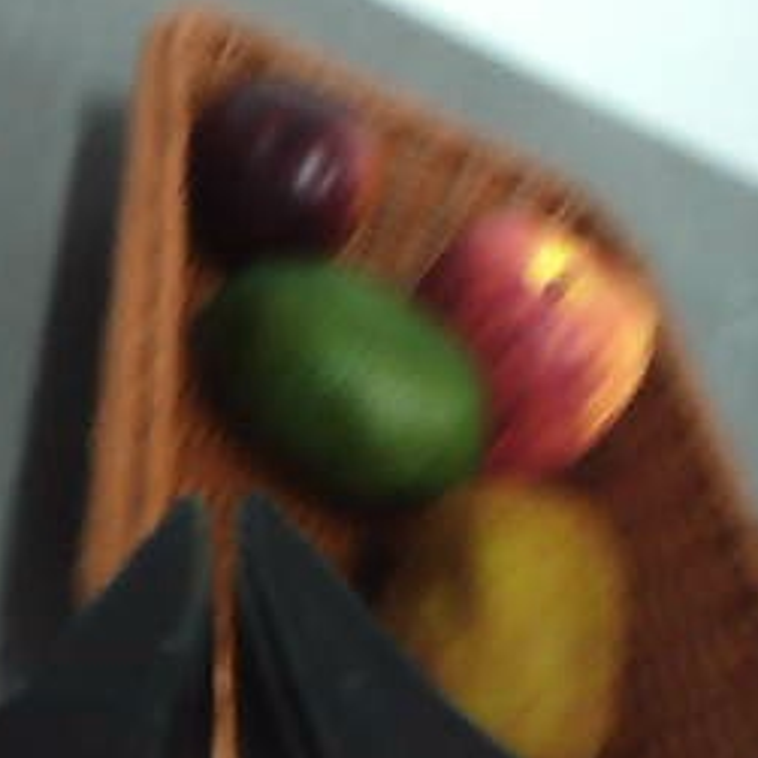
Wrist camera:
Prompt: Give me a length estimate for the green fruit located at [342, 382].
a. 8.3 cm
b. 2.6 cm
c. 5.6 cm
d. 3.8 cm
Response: a.

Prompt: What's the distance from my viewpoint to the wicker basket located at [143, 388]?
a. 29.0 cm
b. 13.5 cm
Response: a.

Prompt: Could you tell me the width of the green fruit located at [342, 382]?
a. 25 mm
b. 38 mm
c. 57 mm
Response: c.

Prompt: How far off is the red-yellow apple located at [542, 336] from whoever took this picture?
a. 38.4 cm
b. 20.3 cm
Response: a.

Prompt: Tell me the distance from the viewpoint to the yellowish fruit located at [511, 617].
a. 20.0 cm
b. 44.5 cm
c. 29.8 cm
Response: c.

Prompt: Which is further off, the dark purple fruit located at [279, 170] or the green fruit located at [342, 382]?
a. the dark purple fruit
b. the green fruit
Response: a.

